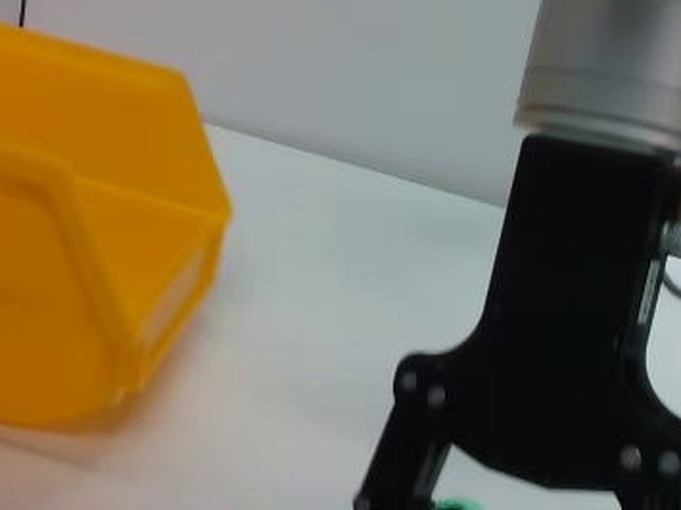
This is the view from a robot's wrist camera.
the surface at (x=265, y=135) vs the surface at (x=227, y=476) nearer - The surface at (x=227, y=476).
